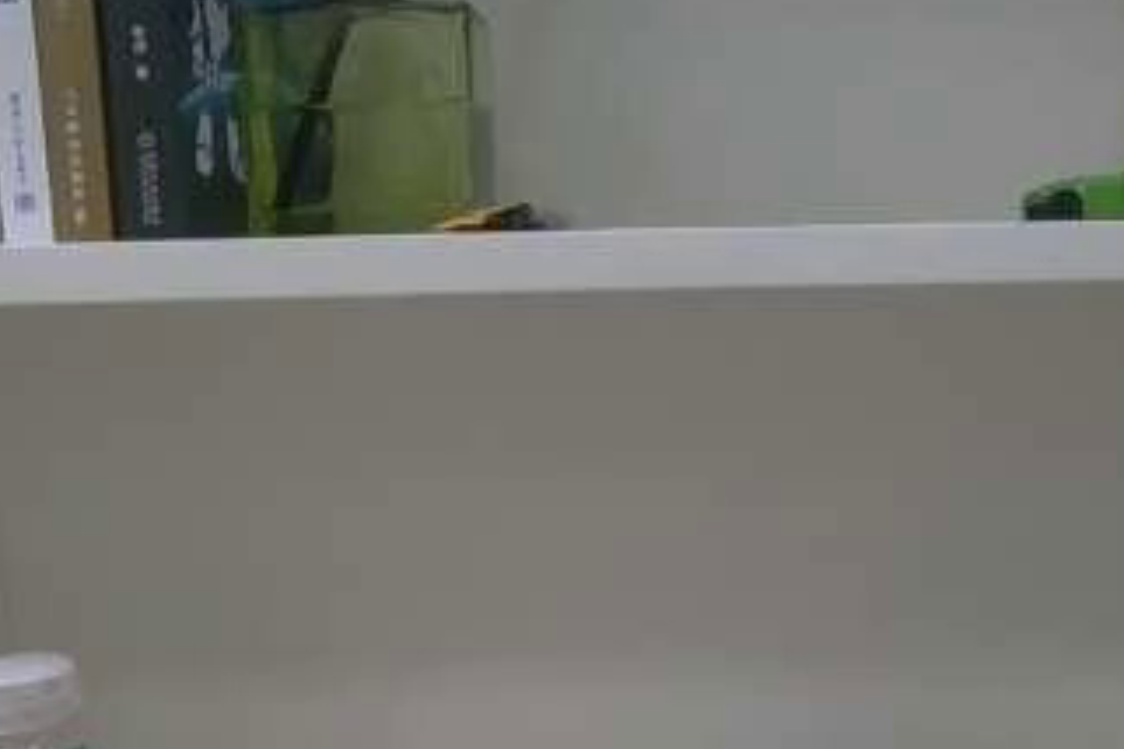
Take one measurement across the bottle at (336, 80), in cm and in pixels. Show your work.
Physical size ≈ 9.1 cm
Edges: (242, 84), (483, 75)
Size in pixels = √((483 − 242)² + (84 − 75)²) = 241 px
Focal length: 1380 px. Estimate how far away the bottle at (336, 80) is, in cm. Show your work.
Depth = focal length × physical size ÷ size in pixels = 1380 × 9.1 ÷ 241 = 52.1 cm
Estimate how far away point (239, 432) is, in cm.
66.7
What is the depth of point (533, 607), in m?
0.684
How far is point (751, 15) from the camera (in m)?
0.631
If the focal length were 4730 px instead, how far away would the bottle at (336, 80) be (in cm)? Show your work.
Depth = focal length × physical size ÷ size in pixels = 4730 × 9.1 ÷ 241 = 178.6 cm
